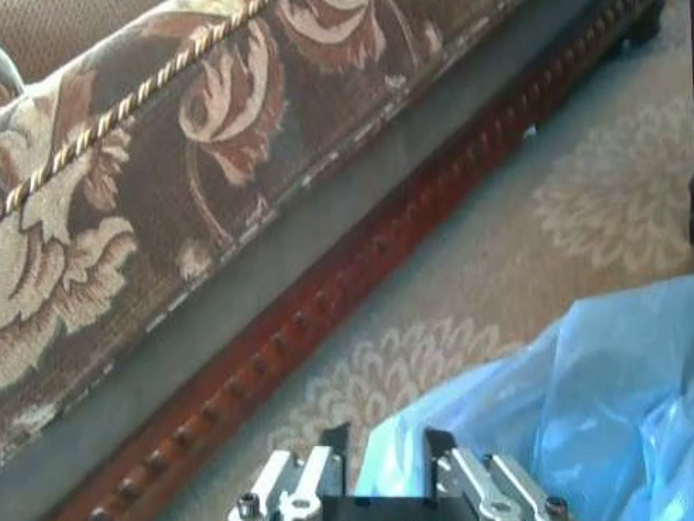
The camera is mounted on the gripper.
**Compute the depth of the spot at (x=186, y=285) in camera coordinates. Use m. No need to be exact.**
0.52 m

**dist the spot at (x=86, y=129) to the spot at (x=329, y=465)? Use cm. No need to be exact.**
44 cm

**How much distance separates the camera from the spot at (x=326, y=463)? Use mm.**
154 mm

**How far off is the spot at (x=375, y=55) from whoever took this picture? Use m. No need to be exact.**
0.61 m

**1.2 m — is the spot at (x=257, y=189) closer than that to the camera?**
yep

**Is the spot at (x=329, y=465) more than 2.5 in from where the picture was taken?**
yep

